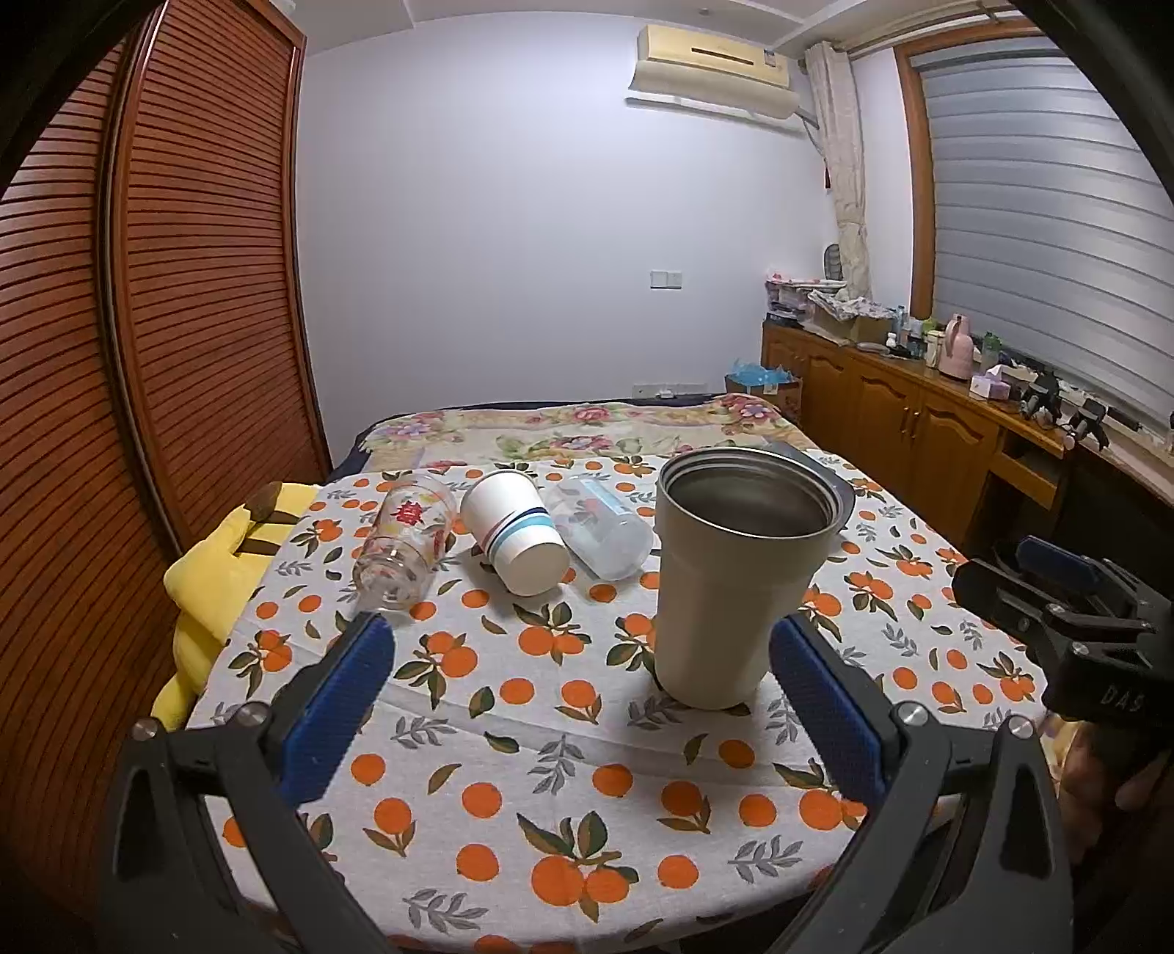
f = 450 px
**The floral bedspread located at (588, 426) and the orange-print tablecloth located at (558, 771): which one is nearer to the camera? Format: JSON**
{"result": "orange-print tablecloth"}

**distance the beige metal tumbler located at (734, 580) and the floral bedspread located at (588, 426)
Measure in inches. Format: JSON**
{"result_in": 48.4}

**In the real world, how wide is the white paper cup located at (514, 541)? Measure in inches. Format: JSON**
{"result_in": 2.3}

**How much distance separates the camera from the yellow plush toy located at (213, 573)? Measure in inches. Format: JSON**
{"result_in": 16.4}

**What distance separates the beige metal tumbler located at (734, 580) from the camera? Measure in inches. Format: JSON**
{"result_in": 7.0}

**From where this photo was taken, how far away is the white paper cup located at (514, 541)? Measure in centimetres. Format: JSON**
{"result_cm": 30.9}

